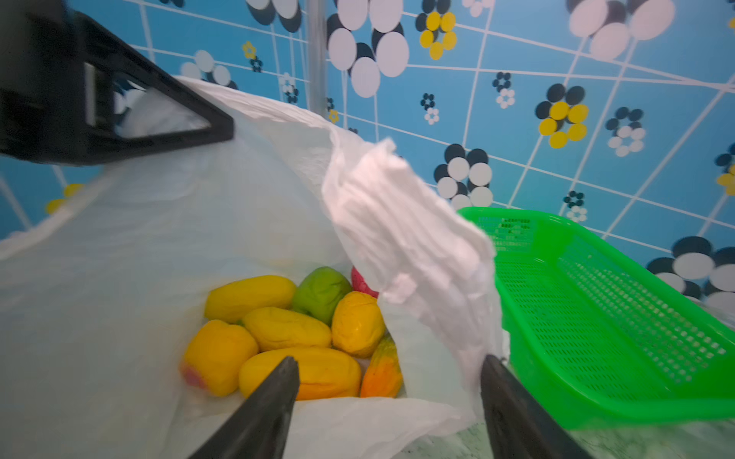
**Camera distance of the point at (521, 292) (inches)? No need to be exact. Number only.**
18

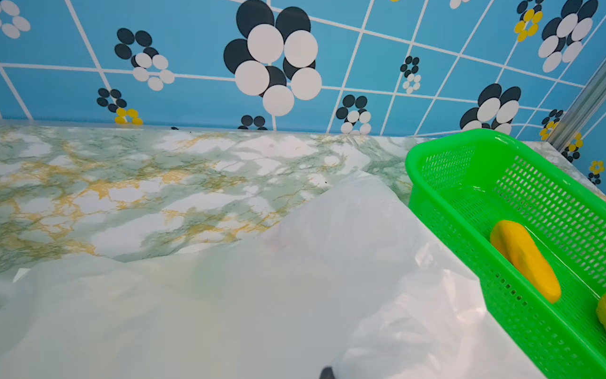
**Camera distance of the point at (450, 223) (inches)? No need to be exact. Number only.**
14

